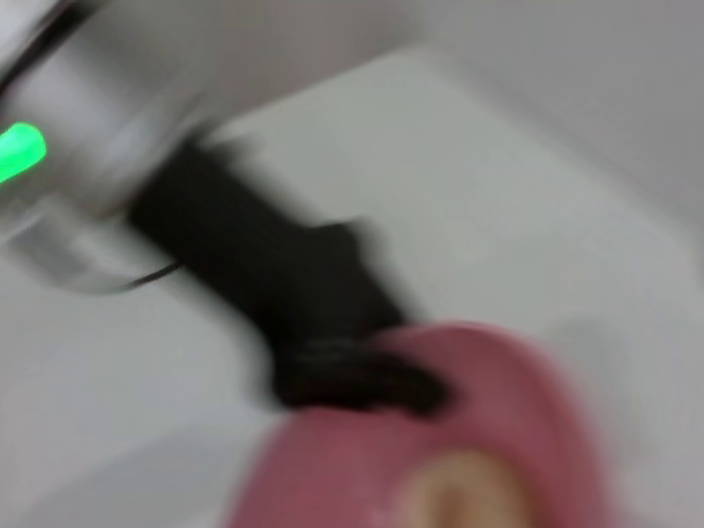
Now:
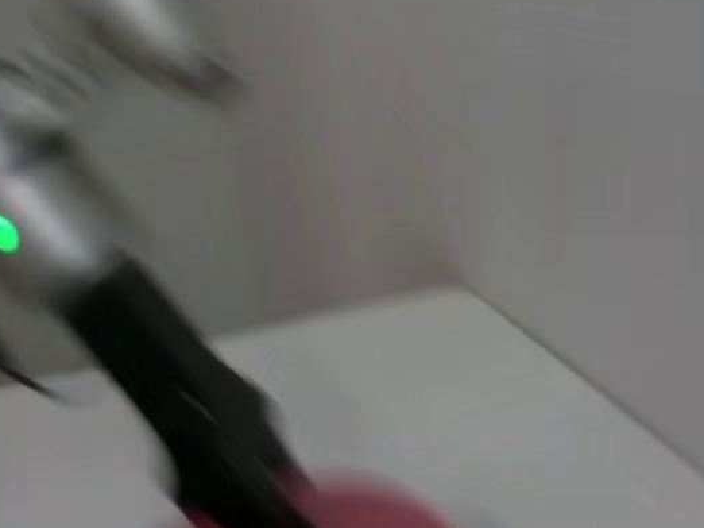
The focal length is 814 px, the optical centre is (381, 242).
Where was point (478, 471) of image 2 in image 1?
[418, 257]
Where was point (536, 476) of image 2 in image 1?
[470, 251]
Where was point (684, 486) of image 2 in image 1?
[602, 234]
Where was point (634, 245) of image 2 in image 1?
[532, 18]
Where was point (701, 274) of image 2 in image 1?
[595, 40]
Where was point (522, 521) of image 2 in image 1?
[461, 294]
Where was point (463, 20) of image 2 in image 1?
out of view
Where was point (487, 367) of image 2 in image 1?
[417, 156]
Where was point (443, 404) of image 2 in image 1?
[380, 200]
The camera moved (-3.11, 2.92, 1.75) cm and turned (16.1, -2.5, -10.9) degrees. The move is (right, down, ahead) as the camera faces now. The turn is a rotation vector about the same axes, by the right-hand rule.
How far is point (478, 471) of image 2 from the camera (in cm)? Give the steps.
Match in image 1: (418, 257)
Lens distortion: small
Without the rotation = (418, 257) rotated by (-16.1, 2.5, 10.9) degrees = (430, 503)
Parallax in x = 430 - 478 = -48 px
Pixels from centre = 430 - 381 = 49 px
Depth = (focal length · move right - pixels from centre · move ahead) / parallax = (814 · (-3.11) - 49 · 1.75) / (-48) = (-2531.54 - 85.75) / (-48) = -2617.29 / (-48) = 54.5 cm
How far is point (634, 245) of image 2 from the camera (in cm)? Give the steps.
Match in image 1: (532, 18)
Lens distortion: small
Without the rotation = (532, 18) rotated by (-16.1, 2.5, 10.9) degrees = (581, 285)
Parallax in x = 581 - 634 = -53 px
Pixels from centre = 581 - 381 = 200 px
Depth = (focal length · move right - pixels from centre · move ahead) / parallax = (814 · (-3.11) - 200 · 1.75) / (-53) = (-2531.54 - 350) / (-53) = -2881.54 / (-53) = 54.4 cm
